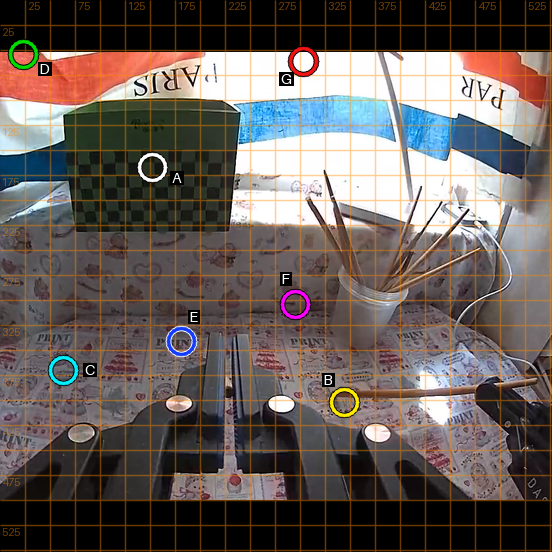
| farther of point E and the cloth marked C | Point E |
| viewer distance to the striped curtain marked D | 181 millimeters |
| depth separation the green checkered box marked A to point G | 95 millimeters |
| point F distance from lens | 460 millimeters |
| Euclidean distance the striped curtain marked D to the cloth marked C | 370 millimeters |
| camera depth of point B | 340 millimeters |
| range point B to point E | 215 millimeters |
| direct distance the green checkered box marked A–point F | 281 millimeters |
